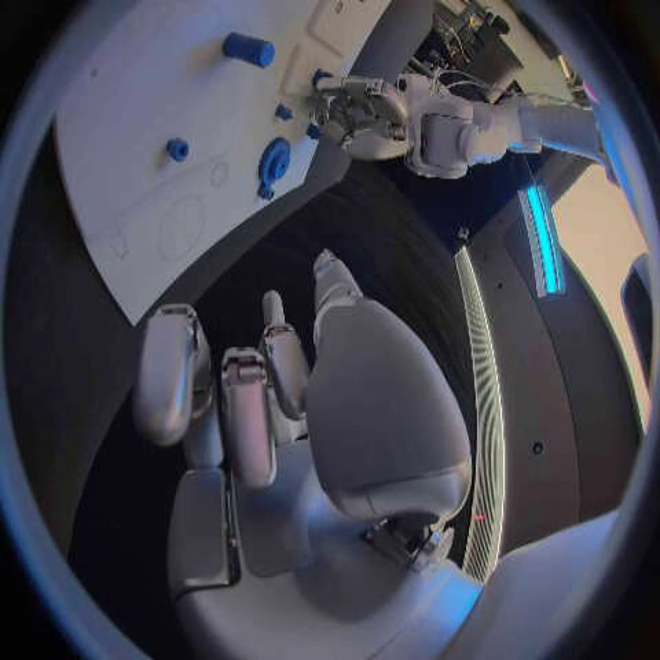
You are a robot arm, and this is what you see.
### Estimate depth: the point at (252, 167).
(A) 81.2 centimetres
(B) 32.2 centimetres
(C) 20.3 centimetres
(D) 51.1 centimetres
C

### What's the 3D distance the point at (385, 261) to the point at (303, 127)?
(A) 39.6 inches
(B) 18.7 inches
A

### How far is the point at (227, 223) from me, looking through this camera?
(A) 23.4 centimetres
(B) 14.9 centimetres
A

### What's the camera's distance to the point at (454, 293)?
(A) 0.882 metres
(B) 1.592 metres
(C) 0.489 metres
B

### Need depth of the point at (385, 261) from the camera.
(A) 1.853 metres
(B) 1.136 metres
B

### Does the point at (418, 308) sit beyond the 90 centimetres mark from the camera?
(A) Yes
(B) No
A

